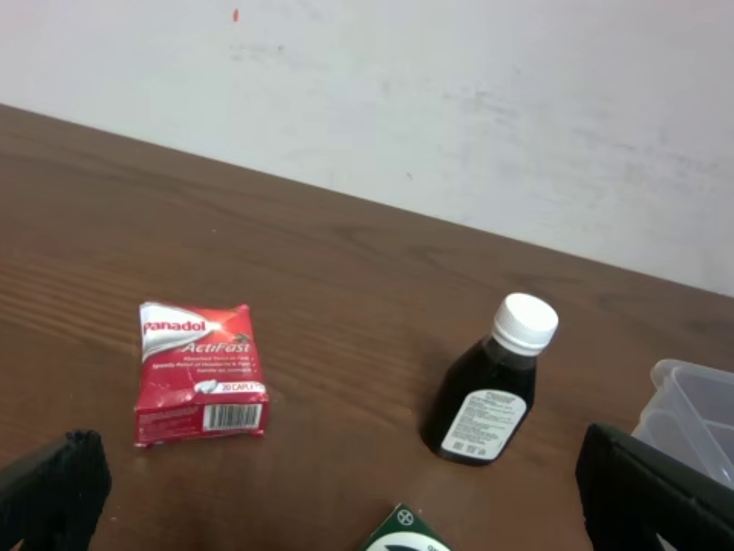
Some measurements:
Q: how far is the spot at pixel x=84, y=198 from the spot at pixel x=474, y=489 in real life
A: 42.6 cm.
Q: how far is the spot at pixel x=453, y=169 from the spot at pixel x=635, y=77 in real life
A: 20.1 cm.
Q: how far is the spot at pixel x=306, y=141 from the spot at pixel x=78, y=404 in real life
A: 40.4 cm.
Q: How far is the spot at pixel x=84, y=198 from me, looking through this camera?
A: 46.2 cm.
